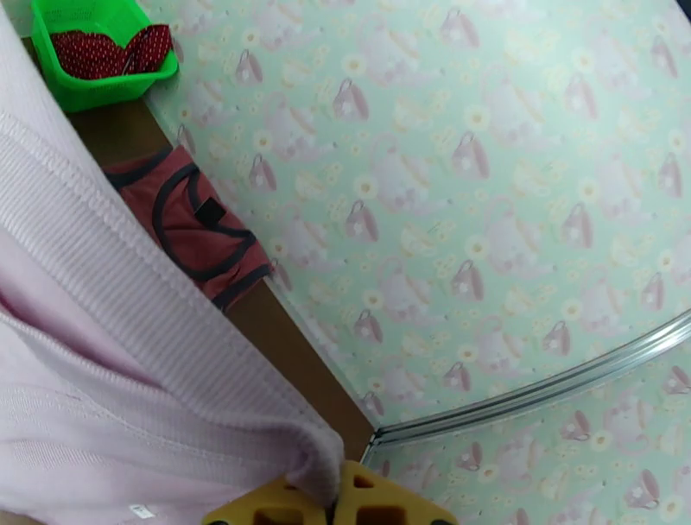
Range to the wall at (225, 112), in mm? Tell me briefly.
560 mm from the camera.
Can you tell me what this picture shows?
A yellow gripper is close to a large piece of pale pink ribbed fabric, with a reddish cloth with dark trim, a green container and a teapot-and-cup patterned surface nearby.
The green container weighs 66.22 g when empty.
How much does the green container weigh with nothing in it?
66.22 g
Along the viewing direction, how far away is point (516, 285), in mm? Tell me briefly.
Roughly 515 mm.
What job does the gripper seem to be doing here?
Handling or sorting cloth items
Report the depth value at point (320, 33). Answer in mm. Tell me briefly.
Point (320, 33) sits about 444 mm away.
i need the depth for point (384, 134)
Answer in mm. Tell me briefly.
That's 490 mm.
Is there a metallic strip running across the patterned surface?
Yes, a silvery one
